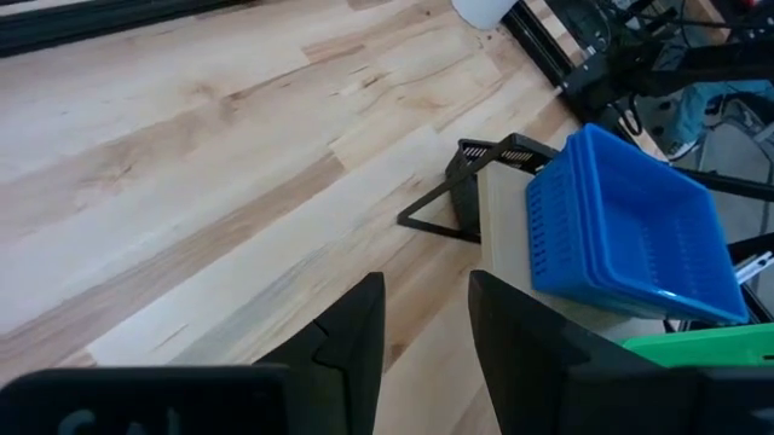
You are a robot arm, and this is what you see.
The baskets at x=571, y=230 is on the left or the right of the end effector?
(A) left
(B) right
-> (B) right
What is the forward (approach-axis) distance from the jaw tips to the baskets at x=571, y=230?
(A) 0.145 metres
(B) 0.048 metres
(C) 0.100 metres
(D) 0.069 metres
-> (A) 0.145 metres
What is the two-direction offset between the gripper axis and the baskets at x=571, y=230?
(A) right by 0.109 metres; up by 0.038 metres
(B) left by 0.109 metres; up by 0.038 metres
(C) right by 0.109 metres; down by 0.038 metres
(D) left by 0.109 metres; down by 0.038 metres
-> (C) right by 0.109 metres; down by 0.038 metres
